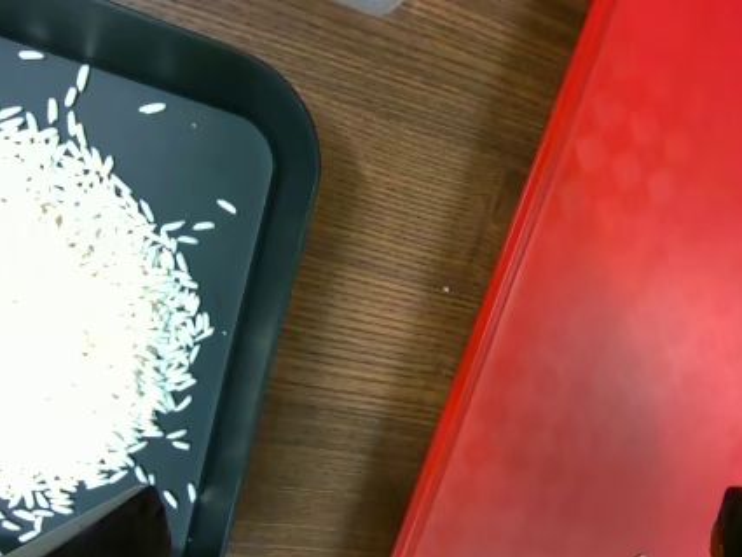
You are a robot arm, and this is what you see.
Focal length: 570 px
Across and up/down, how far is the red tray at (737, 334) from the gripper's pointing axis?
Right 13 cm, then down 5 cm.
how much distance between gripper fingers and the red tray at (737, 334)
21 cm.
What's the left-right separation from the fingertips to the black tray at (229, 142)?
Left 7 cm.
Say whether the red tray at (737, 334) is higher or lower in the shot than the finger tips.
Higher.
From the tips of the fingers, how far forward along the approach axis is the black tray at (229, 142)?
11 cm.
